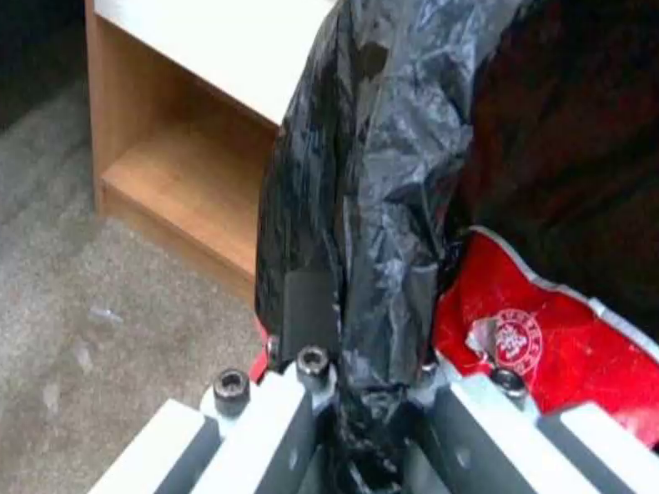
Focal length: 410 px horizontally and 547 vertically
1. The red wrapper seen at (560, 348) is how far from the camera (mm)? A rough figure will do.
250
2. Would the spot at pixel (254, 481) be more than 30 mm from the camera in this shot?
yep
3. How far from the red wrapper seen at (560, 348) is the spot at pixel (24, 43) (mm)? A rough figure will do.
1065
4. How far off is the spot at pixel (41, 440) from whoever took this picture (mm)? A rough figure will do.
474
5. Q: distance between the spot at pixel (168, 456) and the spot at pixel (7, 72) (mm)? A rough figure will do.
994
